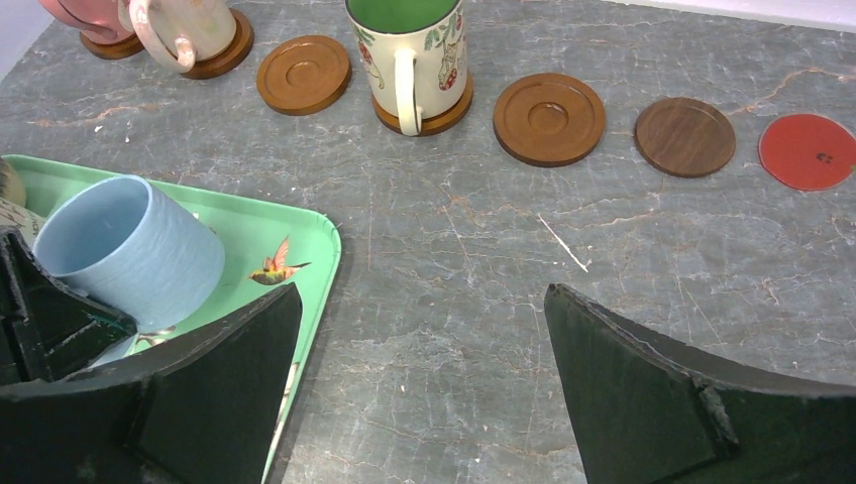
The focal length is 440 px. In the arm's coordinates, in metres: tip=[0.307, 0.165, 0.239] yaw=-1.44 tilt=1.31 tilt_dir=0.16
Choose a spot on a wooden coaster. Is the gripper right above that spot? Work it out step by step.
Wooden coaster: at (684, 131)
Going straight down, the gripper lands at: (455, 378)
Gap right in the image: about 0.227 m
Gap up in the image: about 0.223 m
Image right, in the arm's axes = (cos(yaw), sin(yaw)) = (cos(-1.44), sin(-1.44)) = (0.130, -0.991)
Image up, in the arm's axes = (-sin(yaw), cos(yaw)) = (0.991, 0.130)
Move = gap right * image right + gap up * image up = 0.227 * (0.130, -0.991) + 0.223 * (0.991, 0.130) = (0.251, -0.196) m
Goal = tip + move = (0.307, 0.165) + (0.251, -0.196) = (0.558, -0.031) m
Distance to move = sqrt(0.251^2 + (-0.196)^2) = 0.318 m
Lined up (within 0.02 m)? 0.318 >= 0.02, so no
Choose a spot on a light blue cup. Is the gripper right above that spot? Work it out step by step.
Light blue cup: at (126, 247)
Going straight down, the gripper lands at: (455, 378)
Gap right in the image: about -0.213 m
Gap up in the image: about 0.071 m
Image right, in the arm's axes = (cos(yaw), sin(yaw)) = (cos(-1.44), sin(-1.44)) = (0.130, -0.991)
Image up, in the arm's axes = (-sin(yaw), cos(yaw)) = (0.991, 0.130)
Move = gap right * image right + gap up * image up = -0.213 * (0.130, -0.991) + 0.071 * (0.991, 0.130) = (0.043, 0.220) m
Goal = tip + move = (0.307, 0.165) + (0.043, 0.220) = (0.350, 0.385) m
Distance to move = sqrt(0.043^2 + 0.220^2) = 0.224 m
Lined up (within 0.02 m)? 0.224 >= 0.02, so no
